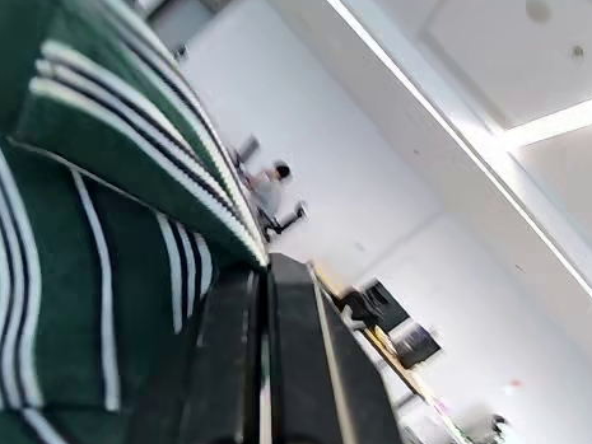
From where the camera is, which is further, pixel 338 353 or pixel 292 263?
pixel 292 263

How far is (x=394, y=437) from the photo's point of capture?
55mm

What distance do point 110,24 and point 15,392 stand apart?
0.09m

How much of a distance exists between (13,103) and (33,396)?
0.07m

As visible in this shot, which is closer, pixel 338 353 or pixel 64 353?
pixel 338 353

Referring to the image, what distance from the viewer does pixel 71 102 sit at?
7.5 cm

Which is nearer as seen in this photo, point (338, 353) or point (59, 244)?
point (338, 353)

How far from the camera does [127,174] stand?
8.3 cm

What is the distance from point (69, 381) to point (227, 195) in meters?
0.06

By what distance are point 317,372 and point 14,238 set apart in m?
0.08

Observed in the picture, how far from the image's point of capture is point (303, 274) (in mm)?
86

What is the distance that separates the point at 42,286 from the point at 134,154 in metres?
0.04

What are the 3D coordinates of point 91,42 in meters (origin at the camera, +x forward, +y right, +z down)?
(0.076, -0.041, -0.036)

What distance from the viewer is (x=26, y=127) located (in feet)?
0.25

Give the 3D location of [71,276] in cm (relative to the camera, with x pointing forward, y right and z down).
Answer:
(9.1, -5.4, 1.3)

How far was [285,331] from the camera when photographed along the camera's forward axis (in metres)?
0.07

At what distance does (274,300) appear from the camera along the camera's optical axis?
3.00 inches

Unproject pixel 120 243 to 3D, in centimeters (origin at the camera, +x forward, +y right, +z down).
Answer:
(9.0, -4.2, 0.5)

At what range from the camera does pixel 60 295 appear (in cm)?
9.1

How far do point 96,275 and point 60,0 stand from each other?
0.193 feet

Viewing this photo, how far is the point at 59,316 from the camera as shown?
0.299ft
